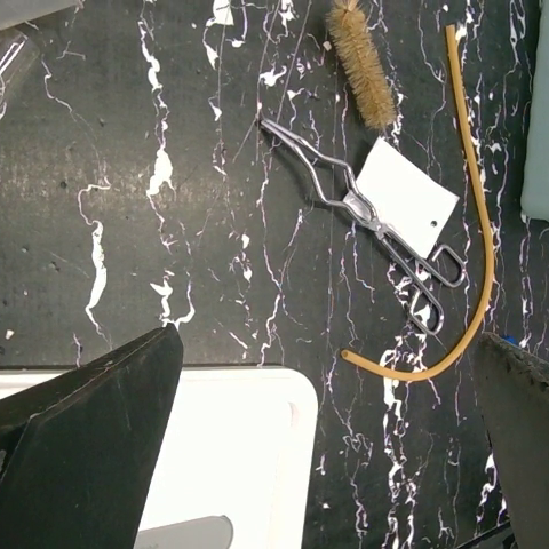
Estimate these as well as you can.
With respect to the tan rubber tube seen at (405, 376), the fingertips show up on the left side of the frame.
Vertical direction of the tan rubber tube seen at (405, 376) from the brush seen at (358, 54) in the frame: down
